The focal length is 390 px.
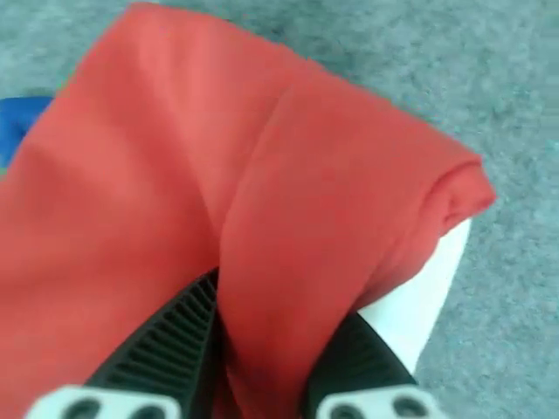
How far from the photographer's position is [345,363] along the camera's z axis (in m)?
0.09

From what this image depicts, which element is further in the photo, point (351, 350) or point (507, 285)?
point (507, 285)

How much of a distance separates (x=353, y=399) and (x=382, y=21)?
181 mm

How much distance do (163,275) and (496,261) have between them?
0.15 meters

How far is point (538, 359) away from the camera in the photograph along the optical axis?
178 millimetres

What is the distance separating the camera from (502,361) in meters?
0.18

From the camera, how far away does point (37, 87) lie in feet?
0.62

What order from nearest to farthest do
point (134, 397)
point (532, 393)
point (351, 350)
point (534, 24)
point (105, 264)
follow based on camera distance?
point (134, 397), point (351, 350), point (105, 264), point (532, 393), point (534, 24)

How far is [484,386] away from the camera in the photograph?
0.575ft

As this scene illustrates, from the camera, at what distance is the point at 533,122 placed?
0.19 metres

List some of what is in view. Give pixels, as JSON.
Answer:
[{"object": "red shirt", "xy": [175, 157]}]

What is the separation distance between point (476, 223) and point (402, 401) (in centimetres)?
13.2

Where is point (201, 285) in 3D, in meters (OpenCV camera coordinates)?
(-0.027, 0.023, 0.122)

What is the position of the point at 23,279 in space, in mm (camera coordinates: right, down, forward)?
(-91, 24, 136)

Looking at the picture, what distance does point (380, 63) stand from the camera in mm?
193

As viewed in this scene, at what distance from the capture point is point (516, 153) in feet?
0.62

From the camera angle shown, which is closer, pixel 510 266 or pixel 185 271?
pixel 185 271
